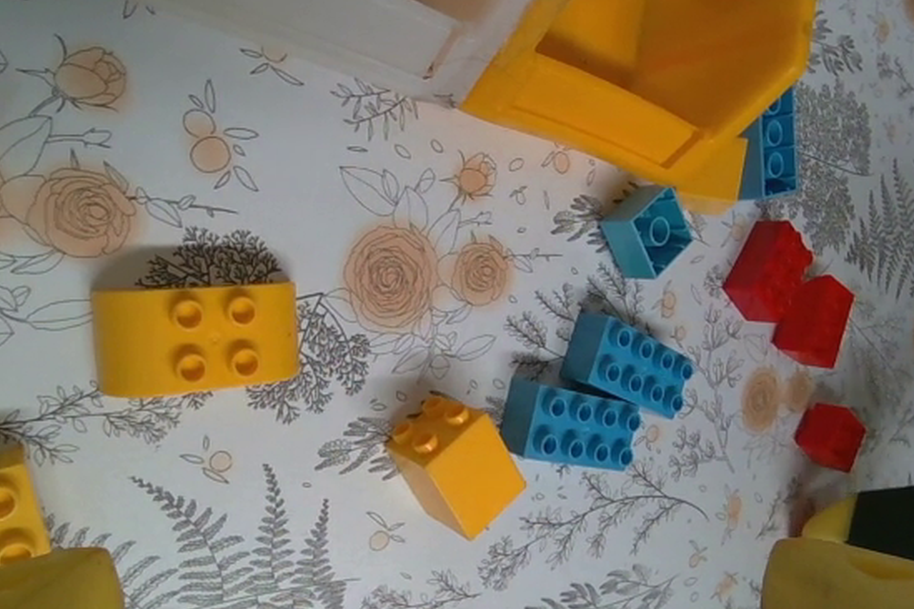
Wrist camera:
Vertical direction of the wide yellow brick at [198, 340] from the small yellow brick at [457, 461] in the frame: up
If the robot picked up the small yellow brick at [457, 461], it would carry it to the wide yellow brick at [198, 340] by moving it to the left in the frame.
